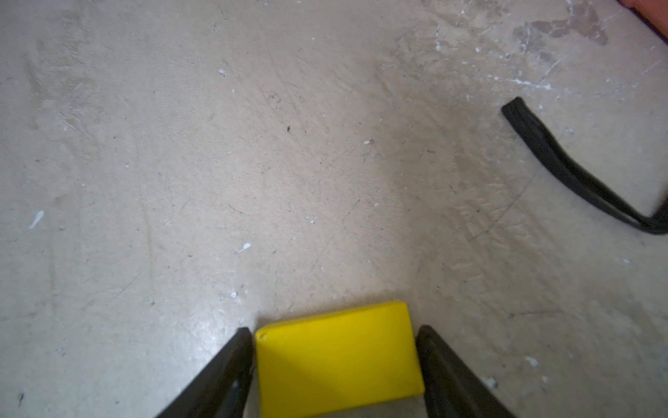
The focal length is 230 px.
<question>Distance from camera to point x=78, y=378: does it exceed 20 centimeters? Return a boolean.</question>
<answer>false</answer>
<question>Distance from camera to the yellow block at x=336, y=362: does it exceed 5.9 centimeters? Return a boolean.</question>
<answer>true</answer>
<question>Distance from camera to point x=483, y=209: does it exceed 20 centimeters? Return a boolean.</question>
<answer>false</answer>
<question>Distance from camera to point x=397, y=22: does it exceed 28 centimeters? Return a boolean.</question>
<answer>false</answer>
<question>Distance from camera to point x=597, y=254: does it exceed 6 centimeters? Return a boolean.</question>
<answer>true</answer>
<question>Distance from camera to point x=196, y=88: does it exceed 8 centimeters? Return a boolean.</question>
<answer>true</answer>
